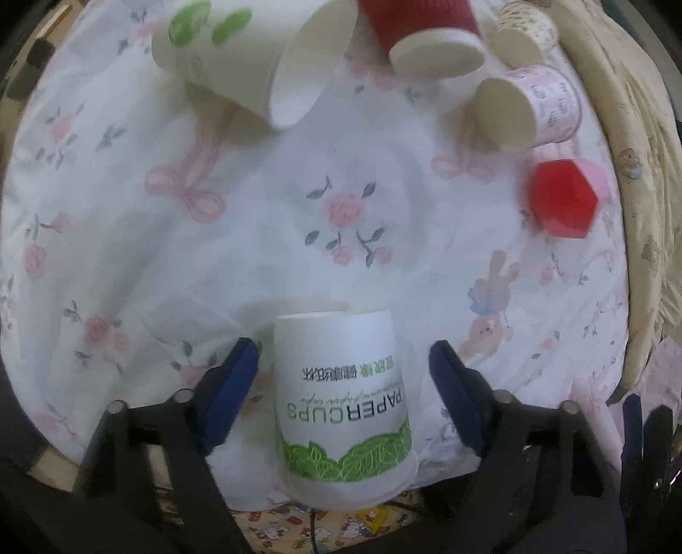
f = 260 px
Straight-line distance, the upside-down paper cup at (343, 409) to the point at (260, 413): 70 mm.
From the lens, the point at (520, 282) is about 171 mm away.
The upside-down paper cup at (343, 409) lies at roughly 86 mm from the camera.
